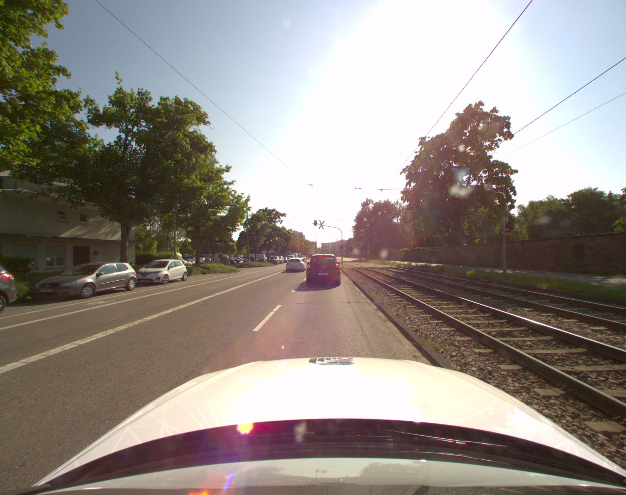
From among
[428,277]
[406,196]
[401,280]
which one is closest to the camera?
[401,280]

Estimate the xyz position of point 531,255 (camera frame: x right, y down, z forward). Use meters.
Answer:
(15.26, 0.57, 17.96)

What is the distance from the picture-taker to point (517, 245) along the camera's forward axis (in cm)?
1933

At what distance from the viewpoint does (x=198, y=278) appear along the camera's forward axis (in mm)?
22021

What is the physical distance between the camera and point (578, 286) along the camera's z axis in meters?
8.86

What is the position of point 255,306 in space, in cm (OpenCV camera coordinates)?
(-171, 176, 823)

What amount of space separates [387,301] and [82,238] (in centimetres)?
2456

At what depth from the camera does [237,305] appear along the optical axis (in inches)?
335

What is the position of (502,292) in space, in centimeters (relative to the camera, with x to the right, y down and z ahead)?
(754, 177, 1027)

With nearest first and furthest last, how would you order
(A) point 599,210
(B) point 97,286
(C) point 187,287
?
(B) point 97,286 < (C) point 187,287 < (A) point 599,210

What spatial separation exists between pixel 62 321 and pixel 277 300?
5460mm

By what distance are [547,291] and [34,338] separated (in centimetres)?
1469

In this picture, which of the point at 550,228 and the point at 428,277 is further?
the point at 550,228

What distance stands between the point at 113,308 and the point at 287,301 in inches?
210

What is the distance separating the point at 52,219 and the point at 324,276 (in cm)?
2183

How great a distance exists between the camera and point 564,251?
1530 centimetres

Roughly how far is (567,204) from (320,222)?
67.6 meters

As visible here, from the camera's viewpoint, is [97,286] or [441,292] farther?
[97,286]

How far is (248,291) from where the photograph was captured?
11835 mm

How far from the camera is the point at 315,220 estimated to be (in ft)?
122

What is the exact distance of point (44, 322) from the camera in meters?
7.28

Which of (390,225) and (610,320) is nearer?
(610,320)

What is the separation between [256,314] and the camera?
7.08m
